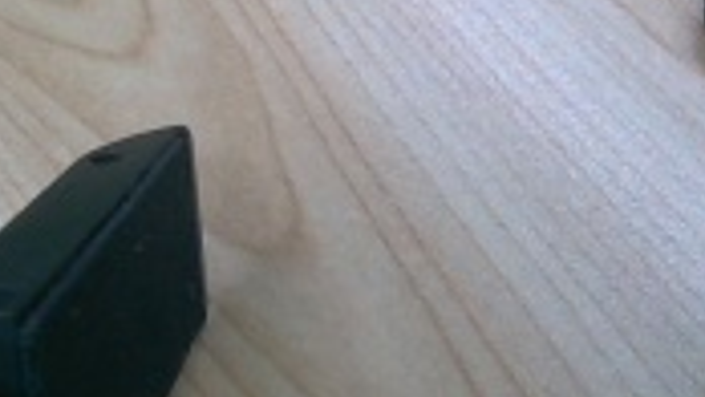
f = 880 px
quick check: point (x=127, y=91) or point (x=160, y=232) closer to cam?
Going with point (x=160, y=232).
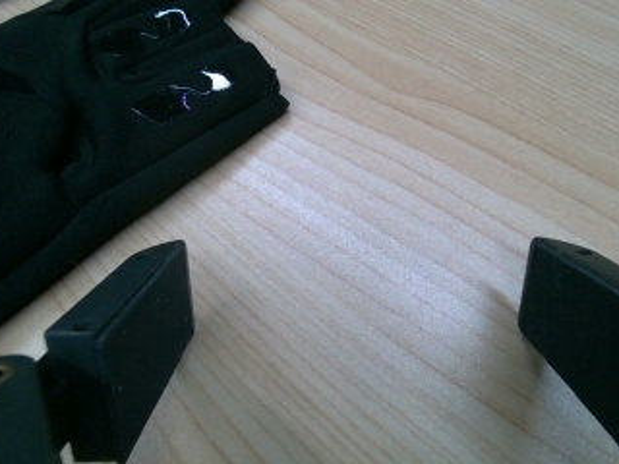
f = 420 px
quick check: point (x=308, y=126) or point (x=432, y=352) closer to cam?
Going with point (x=432, y=352).
